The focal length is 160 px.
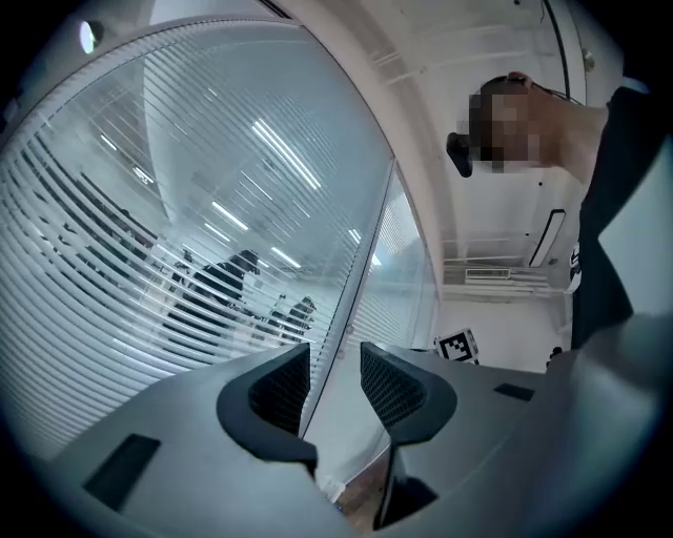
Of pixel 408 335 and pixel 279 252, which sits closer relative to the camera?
pixel 279 252

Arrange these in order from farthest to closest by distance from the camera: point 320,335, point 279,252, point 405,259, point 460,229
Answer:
point 460,229 > point 405,259 > point 320,335 > point 279,252

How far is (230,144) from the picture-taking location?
9.96 inches

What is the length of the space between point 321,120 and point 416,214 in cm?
117.3

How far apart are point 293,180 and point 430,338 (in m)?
2.774

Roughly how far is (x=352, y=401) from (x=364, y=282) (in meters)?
0.549

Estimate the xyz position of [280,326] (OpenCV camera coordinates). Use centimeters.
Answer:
(-13.4, 14.2, 36.1)

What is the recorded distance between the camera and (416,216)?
1325 mm

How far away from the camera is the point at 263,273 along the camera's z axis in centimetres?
33.1

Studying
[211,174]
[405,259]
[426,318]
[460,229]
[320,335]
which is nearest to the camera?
[211,174]

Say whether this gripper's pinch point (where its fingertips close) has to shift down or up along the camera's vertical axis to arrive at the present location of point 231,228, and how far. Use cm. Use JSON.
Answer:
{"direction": "up", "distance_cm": 13.1}

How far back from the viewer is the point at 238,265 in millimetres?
292

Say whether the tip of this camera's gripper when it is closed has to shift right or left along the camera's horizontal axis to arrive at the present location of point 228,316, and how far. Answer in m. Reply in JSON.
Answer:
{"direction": "left", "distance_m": 0.219}

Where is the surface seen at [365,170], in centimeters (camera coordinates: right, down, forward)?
(13.7, -44.5, 65.6)

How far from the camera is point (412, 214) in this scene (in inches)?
49.28

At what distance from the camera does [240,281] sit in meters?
0.294

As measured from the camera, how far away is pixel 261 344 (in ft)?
1.054

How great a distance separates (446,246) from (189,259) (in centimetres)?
359.9

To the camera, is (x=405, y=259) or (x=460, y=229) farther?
(x=460, y=229)

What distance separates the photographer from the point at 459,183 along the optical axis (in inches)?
65.74

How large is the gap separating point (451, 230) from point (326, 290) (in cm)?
294.6

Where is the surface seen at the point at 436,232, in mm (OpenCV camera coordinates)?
(1655, -572, 2311)

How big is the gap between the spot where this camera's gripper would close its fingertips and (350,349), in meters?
0.524

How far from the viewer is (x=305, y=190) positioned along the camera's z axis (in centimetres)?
41.3

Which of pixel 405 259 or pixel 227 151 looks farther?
pixel 405 259

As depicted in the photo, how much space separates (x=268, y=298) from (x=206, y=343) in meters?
0.157

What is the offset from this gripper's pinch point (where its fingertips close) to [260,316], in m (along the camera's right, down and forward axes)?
(-0.173, 0.055, 0.213)
